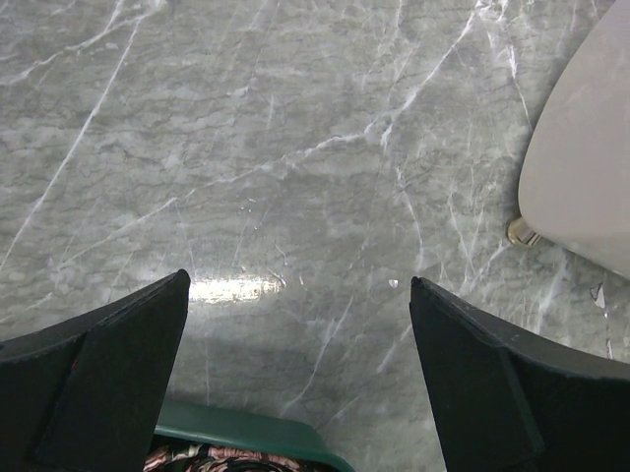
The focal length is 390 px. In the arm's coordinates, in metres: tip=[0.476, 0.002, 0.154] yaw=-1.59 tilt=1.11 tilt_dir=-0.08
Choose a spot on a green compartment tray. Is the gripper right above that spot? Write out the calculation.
Green compartment tray: pixel (191, 422)
Where the gripper would land: (281, 304)
Offset right in the picture ≈ -0.049 m
Offset up in the picture ≈ -0.067 m
Picture right, in the arm's axes = (cos(yaw), sin(yaw)) = (cos(-1.59), sin(-1.59)) = (-0.019, -1.000)
Picture up, in the arm's axes = (-sin(yaw), cos(yaw)) = (1.000, -0.019)
Move = offset right × picture right + offset up × picture up = -0.049 × (-0.019, -1.000) + (-0.067) × (1.000, -0.019) = (-0.066, 0.050) m
Target = tip + move = (0.476, 0.002) + (-0.066, 0.050) = (0.410, 0.052) m
Length of the move = √((-0.066)² + 0.050²) = 0.083 m
Lined up (within 0.02 m)? 0.083 ≥ 0.02, so no
